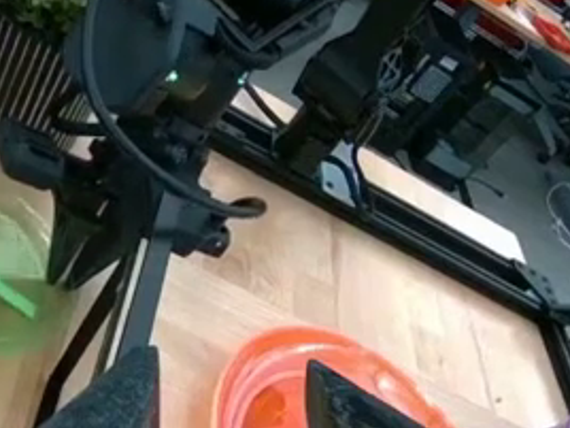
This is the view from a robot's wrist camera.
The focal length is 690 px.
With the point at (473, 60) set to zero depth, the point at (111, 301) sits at -2.52 metres.
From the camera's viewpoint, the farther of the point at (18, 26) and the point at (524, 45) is the point at (524, 45).
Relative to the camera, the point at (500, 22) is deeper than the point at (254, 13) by 2.49 metres.
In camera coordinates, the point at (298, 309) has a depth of 0.61 metres.
